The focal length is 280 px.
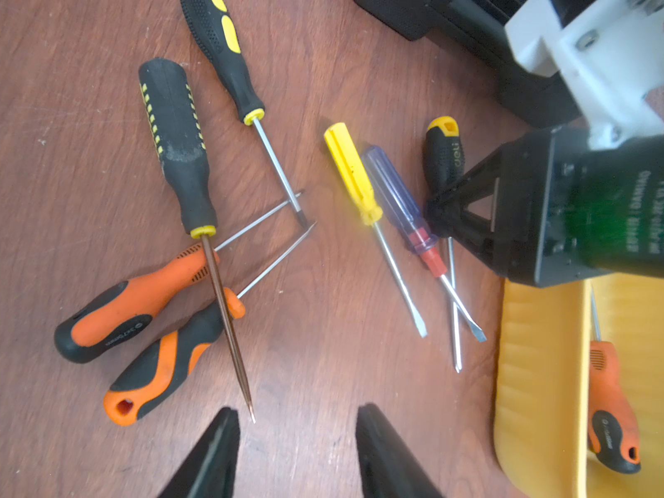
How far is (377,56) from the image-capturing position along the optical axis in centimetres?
23.3

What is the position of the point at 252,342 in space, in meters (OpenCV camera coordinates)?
(-0.051, 0.055, 0.169)

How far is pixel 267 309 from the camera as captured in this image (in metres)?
0.17

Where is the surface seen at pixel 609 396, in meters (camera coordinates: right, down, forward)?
(0.238, 0.120, 0.268)

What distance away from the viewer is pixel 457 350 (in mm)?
233

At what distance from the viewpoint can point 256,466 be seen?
0.16 m

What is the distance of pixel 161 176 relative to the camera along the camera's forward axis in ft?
0.52

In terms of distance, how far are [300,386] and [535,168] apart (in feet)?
0.56

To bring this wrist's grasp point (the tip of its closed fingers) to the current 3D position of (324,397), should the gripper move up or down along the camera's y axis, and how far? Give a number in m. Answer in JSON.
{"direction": "down", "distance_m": 0.041}

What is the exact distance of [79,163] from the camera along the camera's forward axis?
140 millimetres

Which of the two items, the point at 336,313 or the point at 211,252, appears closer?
the point at 211,252

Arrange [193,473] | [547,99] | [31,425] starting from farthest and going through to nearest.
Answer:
[547,99]
[31,425]
[193,473]

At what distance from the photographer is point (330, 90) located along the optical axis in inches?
8.33

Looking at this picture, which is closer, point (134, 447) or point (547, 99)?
point (134, 447)

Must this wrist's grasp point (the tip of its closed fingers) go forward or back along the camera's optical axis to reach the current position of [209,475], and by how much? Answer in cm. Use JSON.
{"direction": "back", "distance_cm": 3.4}

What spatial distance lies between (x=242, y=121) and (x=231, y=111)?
1.3 cm

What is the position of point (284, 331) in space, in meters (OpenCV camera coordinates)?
(-0.032, 0.051, 0.179)

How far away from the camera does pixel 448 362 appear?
0.23 metres

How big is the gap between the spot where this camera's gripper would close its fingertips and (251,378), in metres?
0.09

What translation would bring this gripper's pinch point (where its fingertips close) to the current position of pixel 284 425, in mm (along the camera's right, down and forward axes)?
(-20, 53, 79)

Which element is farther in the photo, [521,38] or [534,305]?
[534,305]

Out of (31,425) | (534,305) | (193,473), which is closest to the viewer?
(193,473)

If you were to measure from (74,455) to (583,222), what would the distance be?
26.3 cm

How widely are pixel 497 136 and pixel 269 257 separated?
9.39 inches

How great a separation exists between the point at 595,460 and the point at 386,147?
322 millimetres

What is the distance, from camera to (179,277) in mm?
141

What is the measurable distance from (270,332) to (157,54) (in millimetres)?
177
